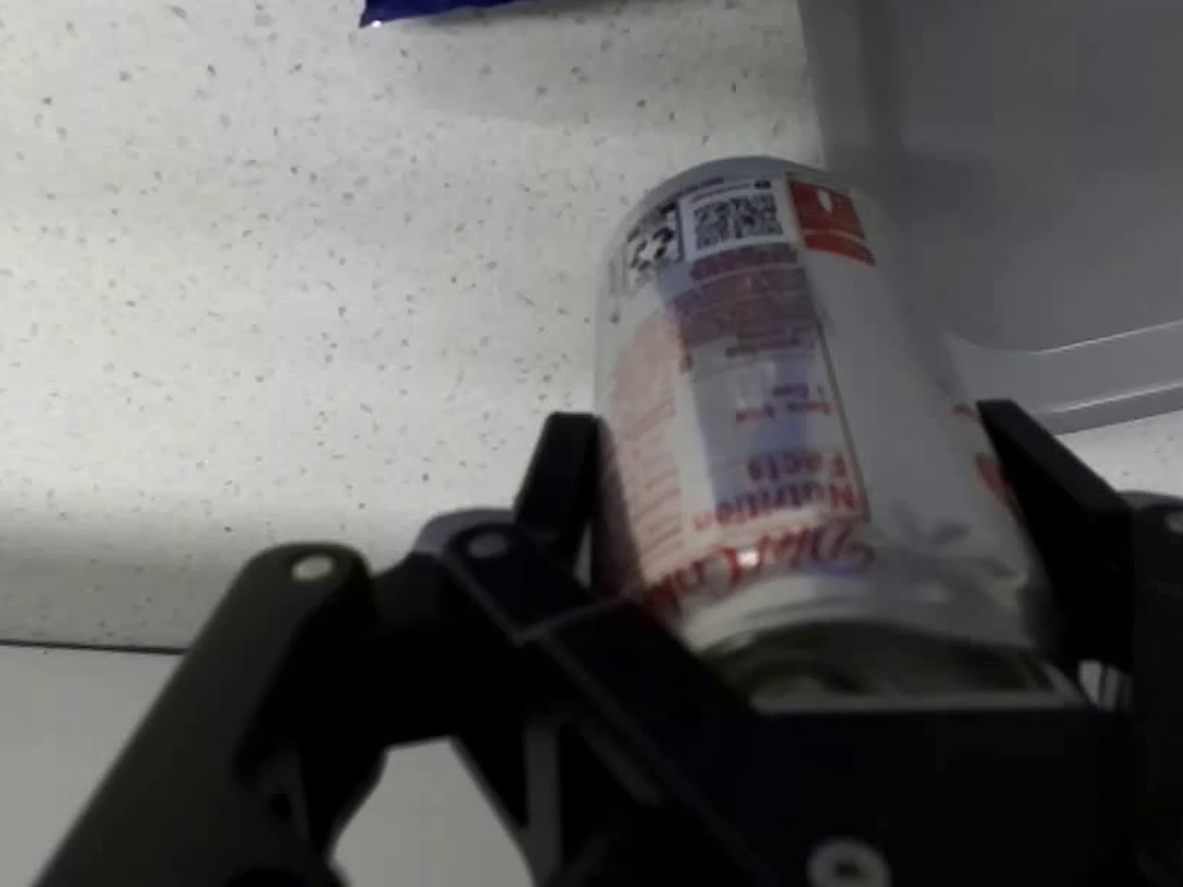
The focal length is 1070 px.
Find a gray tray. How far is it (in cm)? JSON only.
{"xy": [1161, 31], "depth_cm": 25.3}
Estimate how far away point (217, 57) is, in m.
0.256
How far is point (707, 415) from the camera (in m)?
0.140
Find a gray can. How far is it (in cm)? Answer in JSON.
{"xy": [815, 540], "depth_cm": 12.1}
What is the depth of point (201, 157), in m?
0.272
